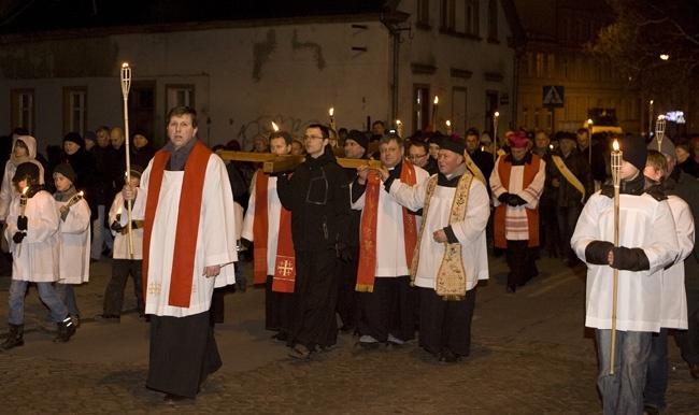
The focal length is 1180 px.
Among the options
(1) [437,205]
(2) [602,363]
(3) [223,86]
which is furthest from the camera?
(3) [223,86]

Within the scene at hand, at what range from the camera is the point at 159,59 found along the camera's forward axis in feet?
96.7

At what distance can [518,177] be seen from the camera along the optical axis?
15.1m

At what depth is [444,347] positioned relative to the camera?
388 inches

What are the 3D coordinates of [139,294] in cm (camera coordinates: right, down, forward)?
(-212, 87, 1188)

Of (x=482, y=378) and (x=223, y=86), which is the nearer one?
(x=482, y=378)

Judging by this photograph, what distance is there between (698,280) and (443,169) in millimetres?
2317

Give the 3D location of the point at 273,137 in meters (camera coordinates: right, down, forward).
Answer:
(-0.71, -0.66, 10.95)

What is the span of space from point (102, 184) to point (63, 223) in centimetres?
603

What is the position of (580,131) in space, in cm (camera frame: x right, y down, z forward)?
(373, -123, 1902)

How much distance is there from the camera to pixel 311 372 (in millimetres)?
9281

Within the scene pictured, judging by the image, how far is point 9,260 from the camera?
47.1 ft

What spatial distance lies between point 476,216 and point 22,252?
3.85 meters

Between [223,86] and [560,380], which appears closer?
[560,380]

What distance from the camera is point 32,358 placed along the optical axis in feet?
31.6

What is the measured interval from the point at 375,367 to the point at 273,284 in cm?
160

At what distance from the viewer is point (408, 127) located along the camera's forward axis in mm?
27438

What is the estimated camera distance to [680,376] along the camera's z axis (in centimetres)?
938

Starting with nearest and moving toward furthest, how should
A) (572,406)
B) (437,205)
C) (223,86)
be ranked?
(572,406)
(437,205)
(223,86)

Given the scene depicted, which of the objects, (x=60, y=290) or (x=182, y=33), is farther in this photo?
(x=182, y=33)

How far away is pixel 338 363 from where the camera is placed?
31.7 feet

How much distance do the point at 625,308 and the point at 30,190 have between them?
209 inches

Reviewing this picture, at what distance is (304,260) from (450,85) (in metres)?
20.8
